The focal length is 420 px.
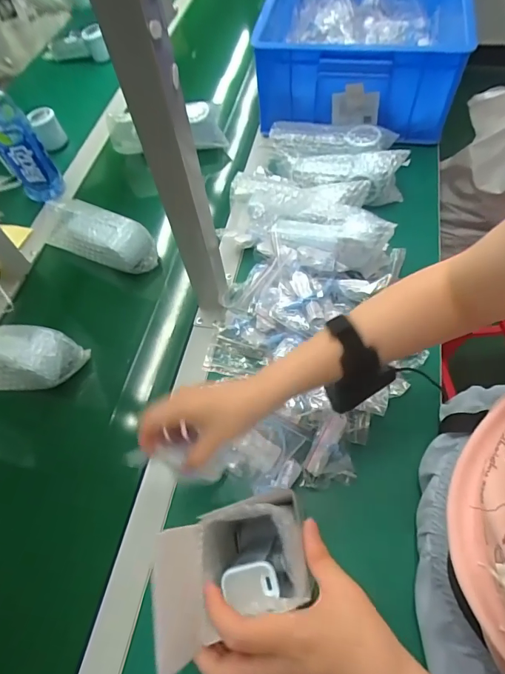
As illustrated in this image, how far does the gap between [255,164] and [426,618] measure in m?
0.67

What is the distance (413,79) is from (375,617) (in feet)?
2.38

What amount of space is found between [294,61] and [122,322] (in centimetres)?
56.9

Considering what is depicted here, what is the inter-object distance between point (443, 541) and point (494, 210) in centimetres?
119.5

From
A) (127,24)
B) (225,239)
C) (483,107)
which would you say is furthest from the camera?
(483,107)

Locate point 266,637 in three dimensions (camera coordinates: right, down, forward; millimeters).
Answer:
(8, 175, 242)

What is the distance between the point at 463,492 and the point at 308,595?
13.8cm

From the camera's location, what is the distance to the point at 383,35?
85.1cm

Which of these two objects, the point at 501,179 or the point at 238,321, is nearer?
the point at 238,321

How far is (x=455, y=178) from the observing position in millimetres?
1249

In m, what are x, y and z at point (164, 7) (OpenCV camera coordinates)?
(-0.067, -0.250, 0.316)

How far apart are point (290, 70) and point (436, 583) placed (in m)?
0.73

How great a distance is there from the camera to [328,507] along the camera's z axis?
0.48 m

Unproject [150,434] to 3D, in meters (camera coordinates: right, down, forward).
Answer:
(-0.090, 0.086, 0.368)

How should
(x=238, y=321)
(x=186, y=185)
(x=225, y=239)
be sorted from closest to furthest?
1. (x=186, y=185)
2. (x=238, y=321)
3. (x=225, y=239)

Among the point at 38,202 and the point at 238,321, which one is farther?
the point at 38,202

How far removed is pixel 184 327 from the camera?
58.0 cm

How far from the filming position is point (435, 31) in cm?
94.7

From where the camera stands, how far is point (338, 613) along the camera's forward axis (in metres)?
0.26

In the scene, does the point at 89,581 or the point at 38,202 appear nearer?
the point at 89,581

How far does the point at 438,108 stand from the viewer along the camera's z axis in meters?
0.70

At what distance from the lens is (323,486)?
1.546 ft

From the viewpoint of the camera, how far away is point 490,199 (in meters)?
1.22
